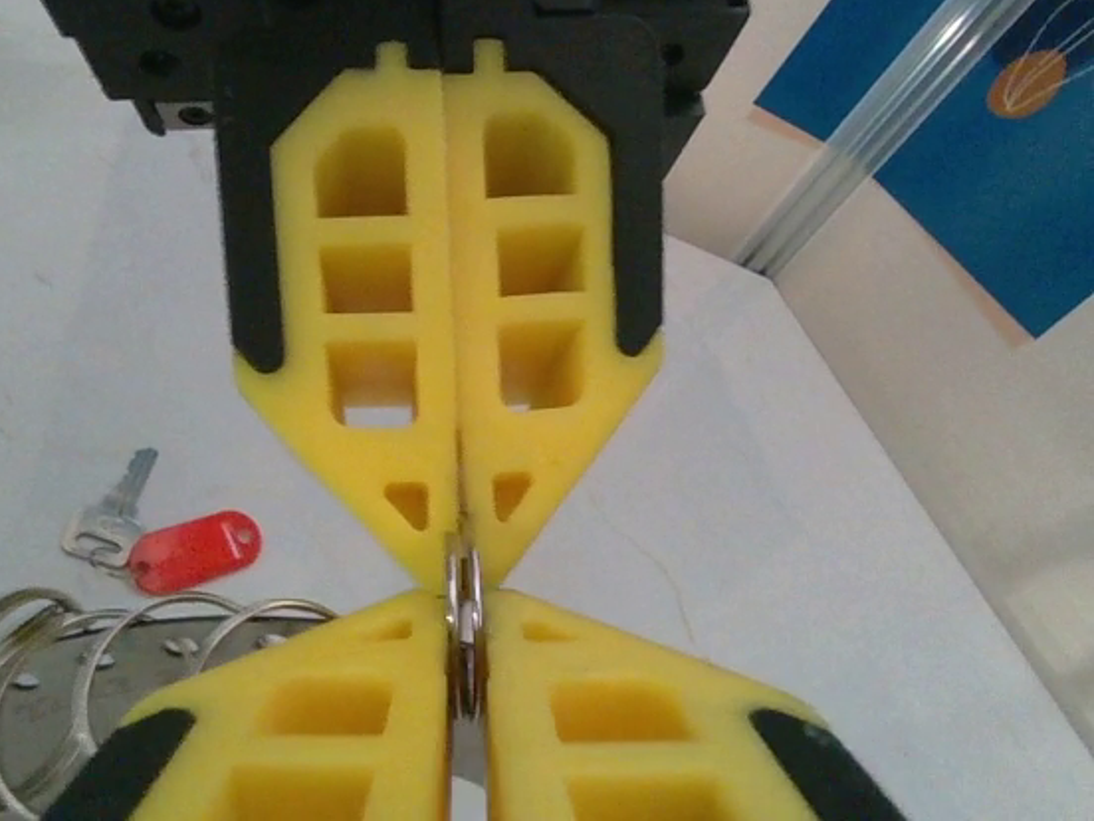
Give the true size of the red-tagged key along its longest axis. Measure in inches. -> close to 1.8 inches
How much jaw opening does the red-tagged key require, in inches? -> 0.9 inches or so.
